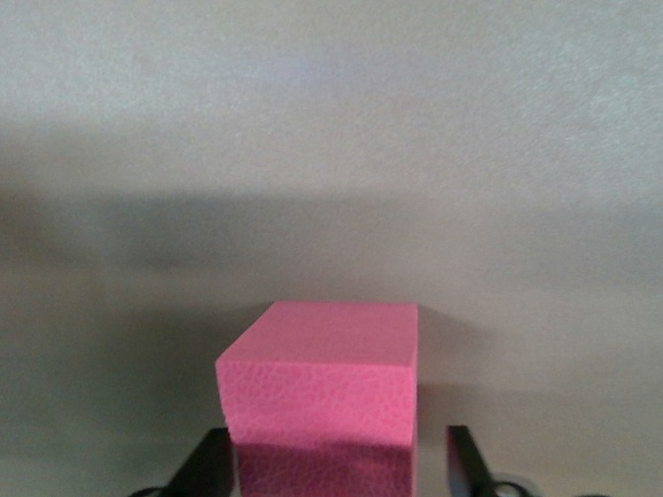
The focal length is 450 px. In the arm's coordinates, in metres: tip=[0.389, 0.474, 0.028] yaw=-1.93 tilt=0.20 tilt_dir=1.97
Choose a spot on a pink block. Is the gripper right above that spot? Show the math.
Pink block: pixel (317, 381)
Spot straight below the gripper: (340, 439)
Gap right in the image ≈ 0.000 m
Gap up in the image ≈ 0.040 m
Image right, in the arm's axes = (cos(yaw), sin(yaw)) = (cos(-1.93), sin(-1.93)) = (-0.352, -0.936)
Image up, in the arm's axes = (-sin(yaw), cos(yaw)) = (0.936, -0.352)
Move = gap right * image right + gap up * image up = 0.000 * (-0.352, -0.936) + 0.040 * (0.936, -0.352) = (0.037, -0.014) m
Target = tip + move = (0.389, 0.474) + (0.037, -0.014) = (0.426, 0.460) m
Length of the move = sqrt(0.037^2 + (-0.014)^2) = 0.040 m
Lined up (within 0.02 m)? 0.040 >= 0.02, so no
